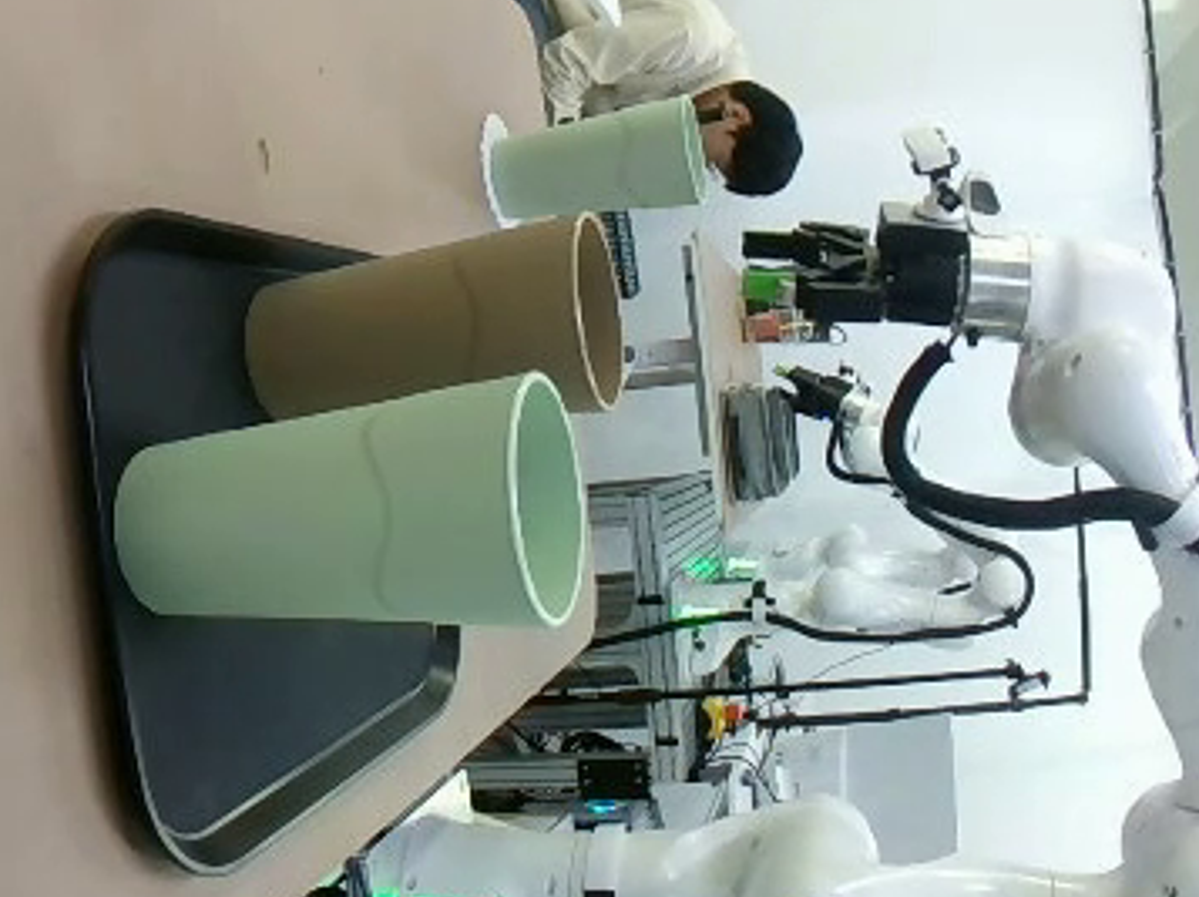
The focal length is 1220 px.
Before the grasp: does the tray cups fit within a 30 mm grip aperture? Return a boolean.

false

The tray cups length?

approx. 175 mm

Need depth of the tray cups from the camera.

approx. 396 mm

